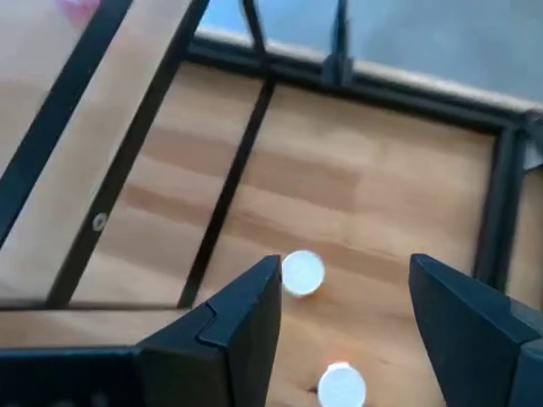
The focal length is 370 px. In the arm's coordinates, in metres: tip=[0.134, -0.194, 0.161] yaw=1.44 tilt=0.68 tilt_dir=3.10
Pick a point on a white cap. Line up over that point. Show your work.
White cap: pixel (340, 389)
Where the gripper would land: (346, 303)
Gap right in the image: about -0.005 m
Gap up in the image: about -0.050 m
Image right, in the arm's axes = (cos(yaw), sin(yaw)) = (cos(1.44), sin(1.44)) = (0.130, 0.991)
Image up, in the arm's axes = (-sin(yaw), cos(yaw)) = (-0.991, 0.130)
Move = gap right * image right + gap up * image up = -0.005 * (0.130, 0.991) + (-0.050) * (-0.991, 0.130) = (0.049, -0.011) m
New position = tip + move = (0.134, -0.194) + (0.049, -0.011) = (0.183, -0.205) m
Distance to move = sqrt(0.049^2 + (-0.011)^2) = 0.050 m
Lined up to begin with (within 0.02 m)? 0.050 >= 0.02, so no
